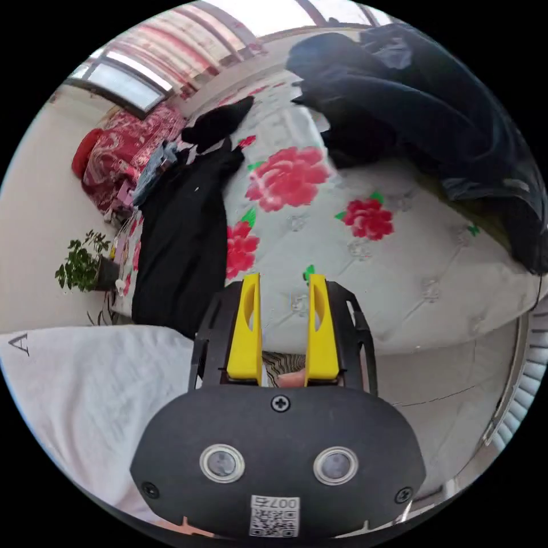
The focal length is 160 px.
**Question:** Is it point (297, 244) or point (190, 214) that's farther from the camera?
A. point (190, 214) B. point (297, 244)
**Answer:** A

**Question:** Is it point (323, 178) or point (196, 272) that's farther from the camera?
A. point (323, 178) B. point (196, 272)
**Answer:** B

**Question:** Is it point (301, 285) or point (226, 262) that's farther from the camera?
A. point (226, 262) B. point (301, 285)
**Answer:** A

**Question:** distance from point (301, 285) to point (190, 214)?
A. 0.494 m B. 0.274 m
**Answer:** A

